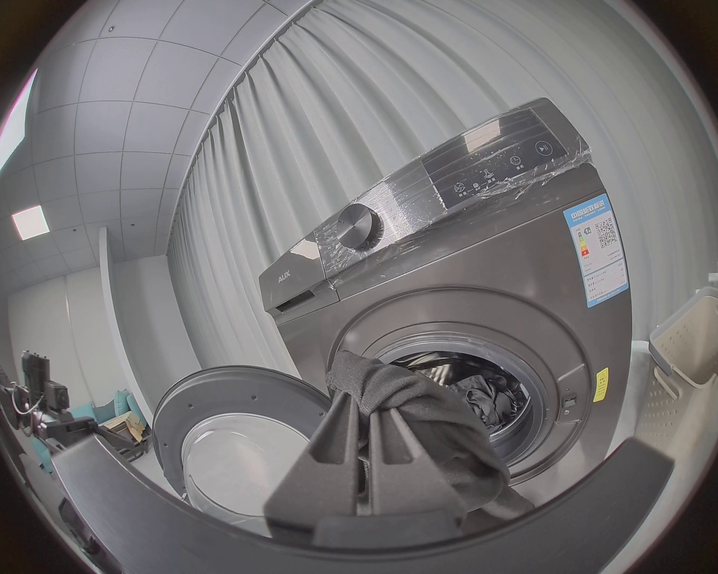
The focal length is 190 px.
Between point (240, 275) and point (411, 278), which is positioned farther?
point (240, 275)

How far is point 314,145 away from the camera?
89.5 cm

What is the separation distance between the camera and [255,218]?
115.3 cm

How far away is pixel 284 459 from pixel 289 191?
1.146m

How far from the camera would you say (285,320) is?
394mm

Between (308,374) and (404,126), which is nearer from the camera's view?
(308,374)

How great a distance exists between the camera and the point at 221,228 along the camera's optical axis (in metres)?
1.400

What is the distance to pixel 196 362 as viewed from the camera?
2.776m

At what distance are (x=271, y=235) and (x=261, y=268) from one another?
0.730 ft

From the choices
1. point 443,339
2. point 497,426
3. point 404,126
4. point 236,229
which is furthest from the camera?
point 236,229

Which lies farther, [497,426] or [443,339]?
[497,426]

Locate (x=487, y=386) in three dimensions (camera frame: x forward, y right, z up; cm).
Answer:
(36.2, 28.7, -22.7)

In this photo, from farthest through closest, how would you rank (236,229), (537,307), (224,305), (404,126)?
(224,305) > (236,229) > (404,126) > (537,307)

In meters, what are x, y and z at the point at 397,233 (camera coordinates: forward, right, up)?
(0.227, 0.044, 0.063)

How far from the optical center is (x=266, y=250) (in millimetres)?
1155

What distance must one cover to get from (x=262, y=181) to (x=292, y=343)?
1.153 m

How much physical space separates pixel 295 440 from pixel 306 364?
0.159 meters

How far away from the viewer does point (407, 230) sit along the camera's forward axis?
21.9cm

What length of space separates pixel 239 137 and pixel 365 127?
1.186m

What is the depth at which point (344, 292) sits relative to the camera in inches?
11.57

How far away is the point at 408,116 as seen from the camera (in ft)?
2.139

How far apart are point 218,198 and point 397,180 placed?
184.8 centimetres

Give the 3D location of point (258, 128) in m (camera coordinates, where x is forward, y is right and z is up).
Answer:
(1.032, -0.714, 1.115)
